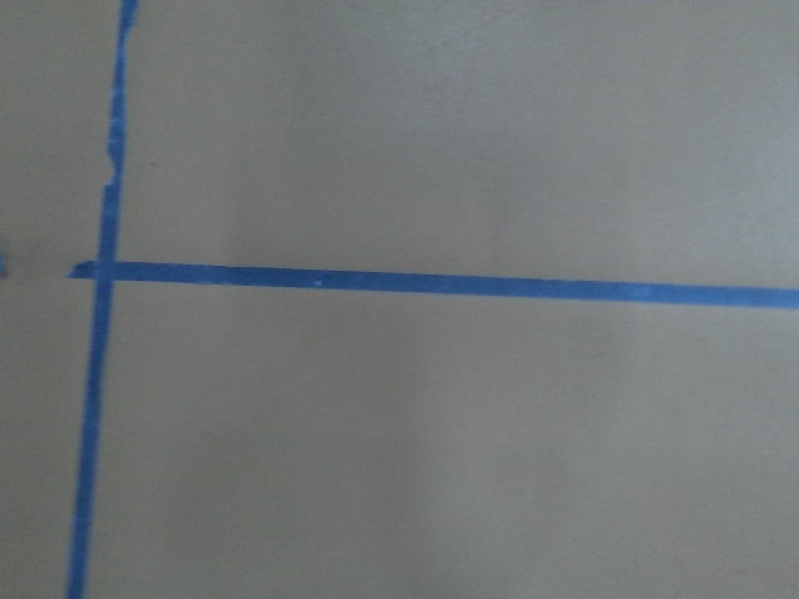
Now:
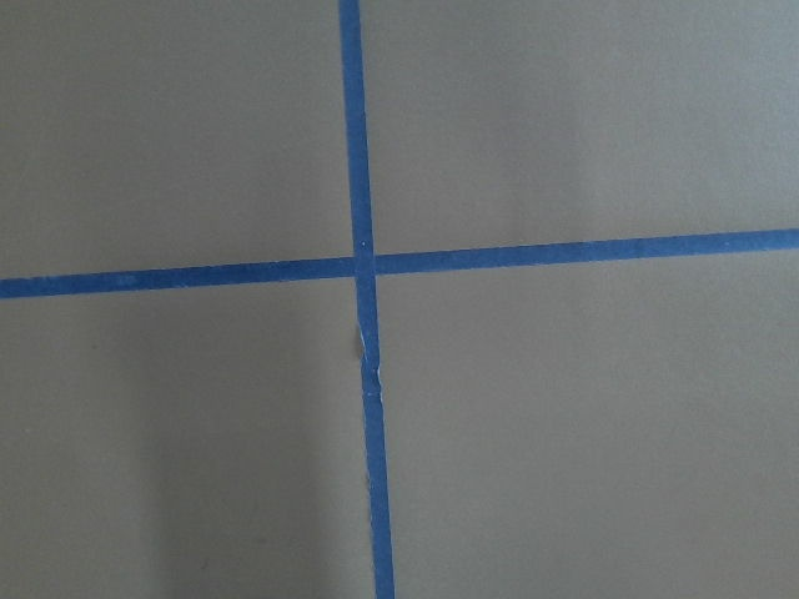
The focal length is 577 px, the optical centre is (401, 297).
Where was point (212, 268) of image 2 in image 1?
[727, 289]
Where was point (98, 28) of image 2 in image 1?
[643, 55]
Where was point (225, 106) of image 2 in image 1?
[755, 139]
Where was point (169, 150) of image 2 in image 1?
[697, 173]
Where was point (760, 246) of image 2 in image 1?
out of view
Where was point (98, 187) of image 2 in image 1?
[625, 201]
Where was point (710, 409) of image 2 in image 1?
out of view
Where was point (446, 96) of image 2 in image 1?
out of view
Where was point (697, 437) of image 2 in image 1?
out of view
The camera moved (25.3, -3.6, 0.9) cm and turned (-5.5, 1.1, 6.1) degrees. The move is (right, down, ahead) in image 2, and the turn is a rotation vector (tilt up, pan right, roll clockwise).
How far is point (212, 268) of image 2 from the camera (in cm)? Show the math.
Same point in image 1: (727, 289)
Lens distortion: small
Without the rotation = (727, 289) rotated by (5.5, -1.1, -6.1) degrees = (710, 200)
Disparity in x = 710 - 212 = 498 px
Pixels from centre = 710 - 401 = 309 px
Depth = (focal length × move right - pixels from centre × move ahead) / disparity = (577 × 25.3 - 309 × 0.9) / 498 = (14598.1 - 278.1) / 498 = 14320 / 498 = 28.8 cm
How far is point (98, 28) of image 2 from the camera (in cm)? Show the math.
Same point in image 1: (643, 55)
Lens distortion: small
Without the rotation = (643, 55) rotated by (5.5, -1.1, -6.1) degrees = (610, -36)
Disparity in x = 610 - 98 = 512 px
Pixels from centre = 610 - 401 = 209 px
Depth = (focal length × move right - pixels from centre × move ahead) / disparity = (577 × 25.3 - 209 × 0.9) / 512 = (14598.1 - 188.1) / 512 = 14410 / 512 = 28.1 cm
